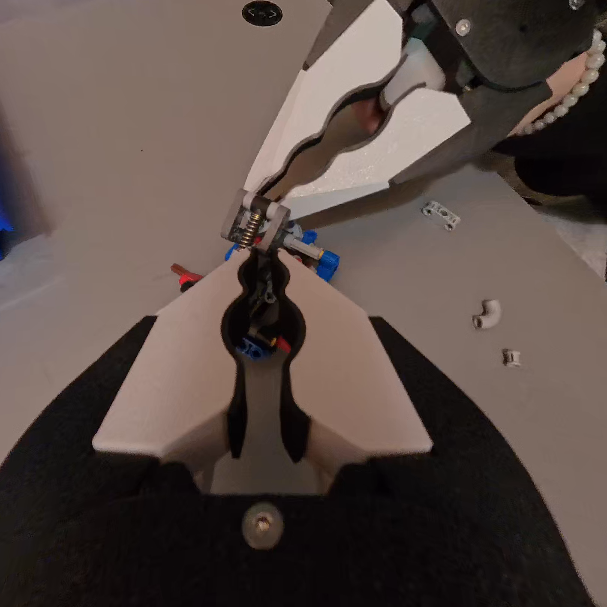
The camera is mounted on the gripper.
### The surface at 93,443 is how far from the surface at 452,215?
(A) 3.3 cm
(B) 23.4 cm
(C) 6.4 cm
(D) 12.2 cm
B

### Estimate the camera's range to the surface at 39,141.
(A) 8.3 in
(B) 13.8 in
A

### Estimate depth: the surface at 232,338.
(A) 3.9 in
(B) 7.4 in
A

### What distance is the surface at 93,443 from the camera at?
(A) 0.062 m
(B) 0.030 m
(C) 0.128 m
A

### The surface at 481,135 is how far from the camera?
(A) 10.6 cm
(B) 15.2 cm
B

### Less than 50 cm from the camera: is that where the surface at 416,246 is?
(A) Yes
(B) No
A

